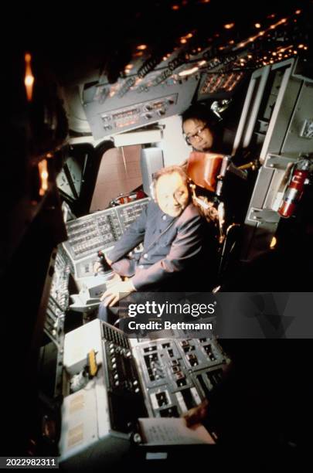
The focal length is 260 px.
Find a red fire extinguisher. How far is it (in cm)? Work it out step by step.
Position in the image: (294, 188)
Opposite edges: (284, 216), (306, 159)
Size in pixels = sqrt((306 - 284)^2 + (216 - 159)^2) = 61 px
True size: about 39.0 cm
Distance = focal length * true size / size in pixels = 260 * 39.0 / 61 = 166.2 cm
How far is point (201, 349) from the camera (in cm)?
101.7
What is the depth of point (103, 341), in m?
0.948
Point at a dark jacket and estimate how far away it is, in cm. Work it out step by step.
Position in the image: (163, 247)
Opposite edges: (113, 268), (206, 226)
Size in pixels = sqrt((206 - 113)^2 + (268 - 226)^2) = 102 px
True size: about 47.0 cm
Distance = focal length * true size / size in pixels = 260 * 47.0 / 102 = 119.8 cm
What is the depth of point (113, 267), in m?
1.381
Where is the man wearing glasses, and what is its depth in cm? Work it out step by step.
Position in the image: (205, 130)
Opposite edges: (186, 110), (226, 153)
Size in pixels = sqrt((226 - 186)^2 + (153 - 110)^2) = 59 px
True size: about 38.9 cm
Distance = focal length * true size / size in pixels = 260 * 38.9 / 59 = 171.4 cm
